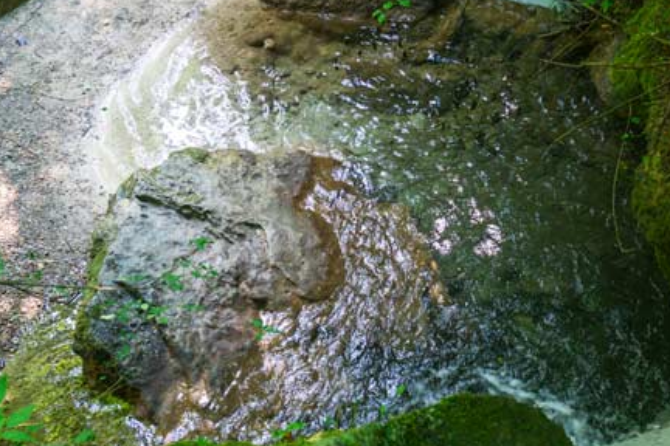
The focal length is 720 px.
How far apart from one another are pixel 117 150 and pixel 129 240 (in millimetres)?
1761

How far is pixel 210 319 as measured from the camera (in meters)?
4.70

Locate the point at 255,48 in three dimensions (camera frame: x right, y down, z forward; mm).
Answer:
(-718, -1625, 6713)

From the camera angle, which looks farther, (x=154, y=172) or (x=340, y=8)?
(x=340, y=8)

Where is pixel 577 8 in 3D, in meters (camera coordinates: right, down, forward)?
(2.06, -1.81, 5.85)

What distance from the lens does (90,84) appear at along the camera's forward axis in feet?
22.7

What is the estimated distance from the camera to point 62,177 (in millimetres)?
6321

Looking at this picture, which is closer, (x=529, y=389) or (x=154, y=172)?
(x=529, y=389)

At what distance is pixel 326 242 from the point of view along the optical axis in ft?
16.8

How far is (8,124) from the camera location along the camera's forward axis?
6.66m

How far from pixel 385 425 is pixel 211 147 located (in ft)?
15.1

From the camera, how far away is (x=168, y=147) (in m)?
6.40

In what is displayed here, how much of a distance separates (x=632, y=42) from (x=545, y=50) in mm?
1397

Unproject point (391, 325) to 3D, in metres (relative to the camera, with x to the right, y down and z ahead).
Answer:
(0.38, 0.66, 4.67)

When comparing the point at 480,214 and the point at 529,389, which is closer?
the point at 529,389

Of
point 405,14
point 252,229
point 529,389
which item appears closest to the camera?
point 529,389

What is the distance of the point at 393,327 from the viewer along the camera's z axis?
4.66 metres

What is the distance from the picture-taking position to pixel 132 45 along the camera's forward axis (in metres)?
7.10

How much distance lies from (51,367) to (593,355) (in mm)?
3566

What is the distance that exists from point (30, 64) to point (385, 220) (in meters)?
4.01

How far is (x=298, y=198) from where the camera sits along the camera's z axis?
5.38 meters

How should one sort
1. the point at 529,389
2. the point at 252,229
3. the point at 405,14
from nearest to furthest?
1. the point at 529,389
2. the point at 252,229
3. the point at 405,14

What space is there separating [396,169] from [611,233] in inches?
65.5
